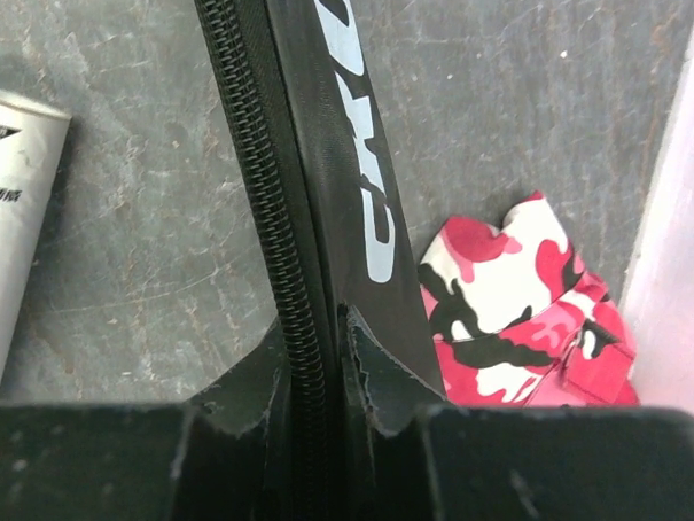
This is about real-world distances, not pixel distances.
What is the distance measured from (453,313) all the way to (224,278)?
170 mm

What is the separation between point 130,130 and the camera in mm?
282

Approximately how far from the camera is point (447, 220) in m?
0.374

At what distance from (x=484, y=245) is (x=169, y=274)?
0.224m

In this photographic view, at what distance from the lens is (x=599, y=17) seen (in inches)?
14.64

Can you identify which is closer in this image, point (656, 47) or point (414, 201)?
point (414, 201)

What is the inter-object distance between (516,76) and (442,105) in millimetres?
63

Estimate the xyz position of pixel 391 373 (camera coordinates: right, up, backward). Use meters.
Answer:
(0.008, -0.021, -0.093)

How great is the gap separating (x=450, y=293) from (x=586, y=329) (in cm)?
15.1

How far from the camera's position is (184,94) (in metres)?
0.287

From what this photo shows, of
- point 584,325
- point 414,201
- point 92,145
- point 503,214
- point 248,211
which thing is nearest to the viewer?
point 92,145

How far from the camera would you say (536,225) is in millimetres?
380

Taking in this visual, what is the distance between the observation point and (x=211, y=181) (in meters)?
0.308

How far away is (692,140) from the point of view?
43.5cm

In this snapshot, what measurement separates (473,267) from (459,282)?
15 millimetres

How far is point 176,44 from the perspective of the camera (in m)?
0.277

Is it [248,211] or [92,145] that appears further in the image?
[248,211]

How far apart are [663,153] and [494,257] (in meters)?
0.199

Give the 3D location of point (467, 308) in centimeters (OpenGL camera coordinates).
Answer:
(9.0, -3.6, -37.6)

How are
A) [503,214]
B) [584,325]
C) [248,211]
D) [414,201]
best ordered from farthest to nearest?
[584,325], [503,214], [414,201], [248,211]

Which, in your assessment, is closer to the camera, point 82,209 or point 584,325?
point 82,209

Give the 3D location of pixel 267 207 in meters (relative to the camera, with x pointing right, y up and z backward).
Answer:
(-0.015, 0.010, -0.096)

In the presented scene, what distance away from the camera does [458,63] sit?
34.3 centimetres
